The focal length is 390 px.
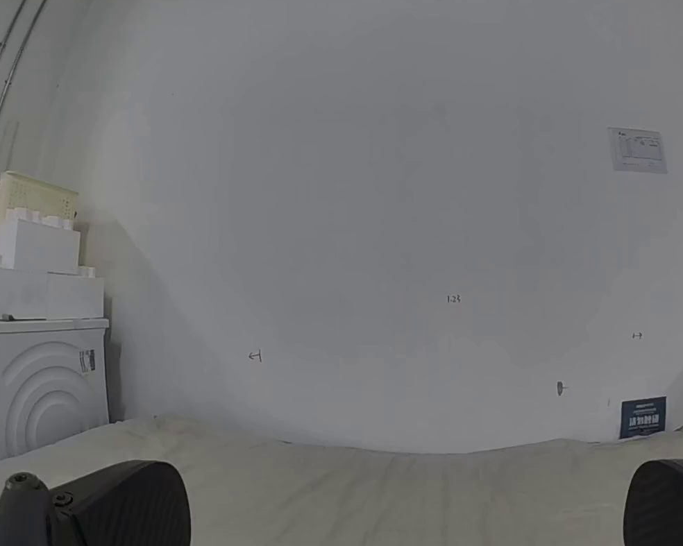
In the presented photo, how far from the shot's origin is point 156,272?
141.2cm

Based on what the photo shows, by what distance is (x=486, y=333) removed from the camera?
1.110 meters

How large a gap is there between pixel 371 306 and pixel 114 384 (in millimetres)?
1116

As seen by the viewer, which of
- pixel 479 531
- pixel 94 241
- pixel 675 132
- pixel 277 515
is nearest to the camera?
pixel 479 531

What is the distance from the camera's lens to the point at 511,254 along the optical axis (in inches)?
43.84

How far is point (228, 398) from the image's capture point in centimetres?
128.9

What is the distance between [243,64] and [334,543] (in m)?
1.587

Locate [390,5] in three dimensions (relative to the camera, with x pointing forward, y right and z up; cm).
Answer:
(129.0, 15.1, 103.5)

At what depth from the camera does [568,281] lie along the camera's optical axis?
3.485 feet

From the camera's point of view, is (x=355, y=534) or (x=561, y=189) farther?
(x=561, y=189)

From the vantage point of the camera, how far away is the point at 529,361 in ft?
3.508

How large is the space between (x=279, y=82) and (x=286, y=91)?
0.194 ft

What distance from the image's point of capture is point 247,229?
4.364ft

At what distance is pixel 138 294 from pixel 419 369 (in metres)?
1.086

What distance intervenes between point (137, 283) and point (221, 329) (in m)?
0.434

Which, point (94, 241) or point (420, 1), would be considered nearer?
point (420, 1)

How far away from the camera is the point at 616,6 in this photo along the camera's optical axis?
3.515 feet

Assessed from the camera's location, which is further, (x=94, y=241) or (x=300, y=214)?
(x=94, y=241)

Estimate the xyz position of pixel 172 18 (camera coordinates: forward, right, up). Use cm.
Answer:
(156.4, -87.2, 121.4)

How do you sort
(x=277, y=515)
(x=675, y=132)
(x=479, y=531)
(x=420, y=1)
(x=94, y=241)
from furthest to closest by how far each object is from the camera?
(x=94, y=241)
(x=420, y=1)
(x=675, y=132)
(x=277, y=515)
(x=479, y=531)

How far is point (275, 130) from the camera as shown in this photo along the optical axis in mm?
1344

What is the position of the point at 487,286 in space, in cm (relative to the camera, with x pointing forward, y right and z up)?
(112.3, 43.7, -4.0)

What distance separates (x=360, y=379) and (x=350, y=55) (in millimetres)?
1130
